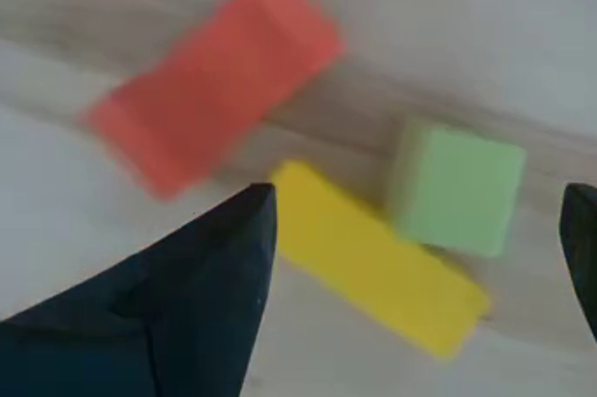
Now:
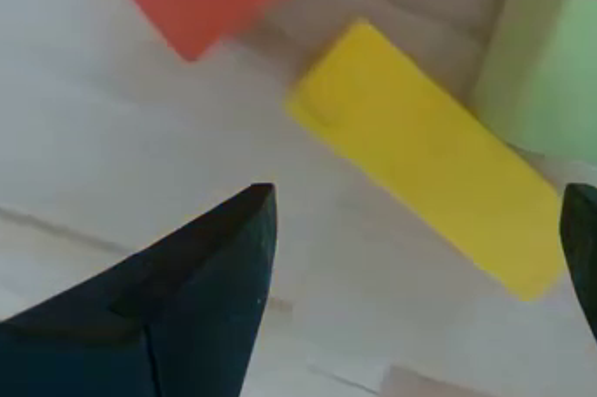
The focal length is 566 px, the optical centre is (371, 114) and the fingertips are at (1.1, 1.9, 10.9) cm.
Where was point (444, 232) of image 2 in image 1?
[371, 312]
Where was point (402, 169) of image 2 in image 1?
[333, 266]
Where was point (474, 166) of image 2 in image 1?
[387, 259]
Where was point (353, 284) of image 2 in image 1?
[309, 361]
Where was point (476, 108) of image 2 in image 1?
[385, 214]
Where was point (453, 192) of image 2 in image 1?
[374, 280]
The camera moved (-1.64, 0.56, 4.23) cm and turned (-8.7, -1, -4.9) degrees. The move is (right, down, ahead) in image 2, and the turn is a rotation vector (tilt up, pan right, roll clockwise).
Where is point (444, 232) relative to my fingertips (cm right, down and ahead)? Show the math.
Match in image 1: (371, 312)
Lens distortion: small
Without the rotation = (371, 312) rotated by (8.7, 1, 4.9) degrees = (368, 220)
Disparity in x = 368 − 444 = -76 px
Pixels from centre = 368 − 371 = -3 px
Depth = (focal length × move right − pixels from centre × move ahead) / disparity = (566 × (-1.64) − (-3) × 4.23) / (-76) = (-928.24 − (-12.69)) / (-76) = -915.55 / (-76) = 12.0 cm
Right of the camera = (x − centre x) × depth / focal length = (444 − 371) × 12.0 / 566 = 1.5 cm
Down from the camera = (y − centre y) × depth / focal length = (232 − 114) × 12.0 / 566 = 2.5 cm
From the fingertips = (right, down, depth) − fingertips = (1.5, 2.5, 12.0) − (1.1, 1.9, 10.9) = (0.4, 0.6, 1.1) cm
Between the fingers? maybe
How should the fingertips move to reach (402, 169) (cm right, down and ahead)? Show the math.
Match in image 1: (333, 266)
Lens distortion: small
Without the rotation = (333, 266) rotated by (8.7, 1, 4.9) degrees = (335, 174)
Disparity in x = 335 − 402 = -67 px
Pixels from centre = 335 − 371 = -36 px
Depth = (focal length × move right − pixels from centre × move ahead) / disparity = (566 × (-1.64) − (-36) × 4.23) / (-67) = (-928.24 − (-152.28)) / (-67) = -775.96 / (-67) = 11.6 cm
Right of the camera = (x − centre x) × depth / focal length = (402 − 371) × 11.6 / 566 = 0.6 cm
Down from the camera = (y − centre y) × depth / focal length = (169 − 114) × 11.6 / 566 = 1.1 cm
From the fingertips = (right, down, depth) − fingertips = (0.6, 1.1, 11.6) − (1.1, 1.9, 10.9) = (-0.5, -0.8, 0.7) cm
Between the fingers? maybe
